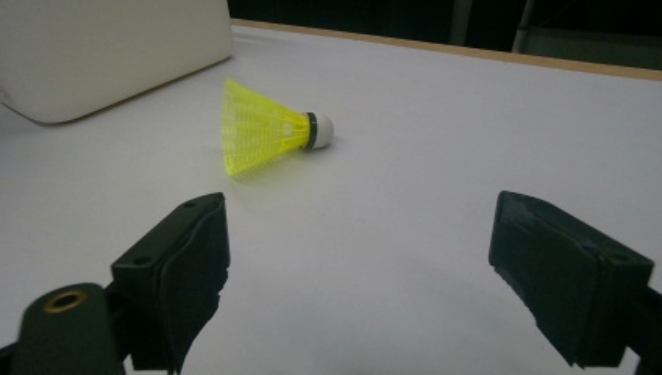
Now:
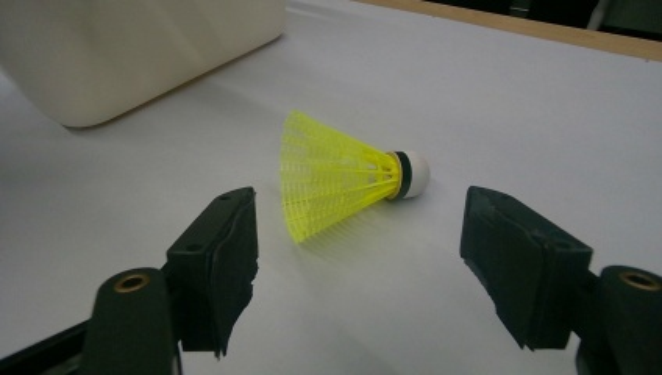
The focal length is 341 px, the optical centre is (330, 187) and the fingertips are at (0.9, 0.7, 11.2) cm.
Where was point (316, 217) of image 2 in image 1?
[245, 159]
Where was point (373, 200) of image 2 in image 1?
[289, 147]
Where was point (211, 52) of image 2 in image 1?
[171, 63]
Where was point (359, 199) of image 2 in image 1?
[277, 143]
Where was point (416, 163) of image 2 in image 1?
[321, 120]
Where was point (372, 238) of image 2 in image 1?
[290, 173]
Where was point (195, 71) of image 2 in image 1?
[158, 79]
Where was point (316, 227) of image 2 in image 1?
[245, 165]
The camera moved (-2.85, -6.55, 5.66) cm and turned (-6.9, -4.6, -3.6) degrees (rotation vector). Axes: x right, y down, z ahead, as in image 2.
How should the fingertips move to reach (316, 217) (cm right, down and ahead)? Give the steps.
Match in image 1: (245, 159)
Lens distortion: small
With the camera's turn undone = (245, 159) rotated by (6.9, 4.6, 3.6) degrees = (276, 113)
Shift in y = 113 - 217 = -104 px
Pixels from centre = 113 - 187 = -74 px
Depth = (focal length * move down - pixels from centre * move ahead) / shift = (341 * (-6.55) - (-74) * 5.66) / (-104) = (-2233.55 - (-418.84)) / (-104) = -1814.71 / (-104) = 17.4 cm
Right of the camera = (x - centre x) * depth / focal length = (316 - 330) * 17.4 / 341 = -0.7 cm
Down from the camera = (y - centre y) * depth / focal length = (217 - 187) * 17.4 / 341 = 1.5 cm
Offset = (right, down, depth) - fingertips = (-0.7, 1.5, 17.4) - (0.9, 0.7, 11.2) = (-1.6, 0.8, 6.2) cm
Is that point where the fingertips would close? no
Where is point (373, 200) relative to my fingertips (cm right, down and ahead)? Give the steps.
Match in image 1: (289, 147)
Lens distortion: small
With the camera's turn undone = (289, 147) rotated by (6.9, 4.6, 3.6) degrees = (320, 103)
Shift in y = 103 - 200 = -97 px
Pixels from centre = 103 - 187 = -84 px
Depth = (focal length * move down - pixels from centre * move ahead) / shift = (341 * (-6.55) - (-84) * 5.66) / (-97) = (-2233.55 - (-475.44)) / (-97) = -1758.11 / (-97) = 18.1 cm
Right of the camera = (x - centre x) * depth / focal length = (373 - 330) * 18.1 / 341 = 2.3 cm
Down from the camera = (y - centre y) * depth / focal length = (200 - 187) * 18.1 / 341 = 0.7 cm
Offset = (right, down, depth) - fingertips = (2.3, 0.7, 18.1) - (0.9, 0.7, 11.2) = (1.4, 0.0, 6.9) cm
Is that point where the fingertips would close? no
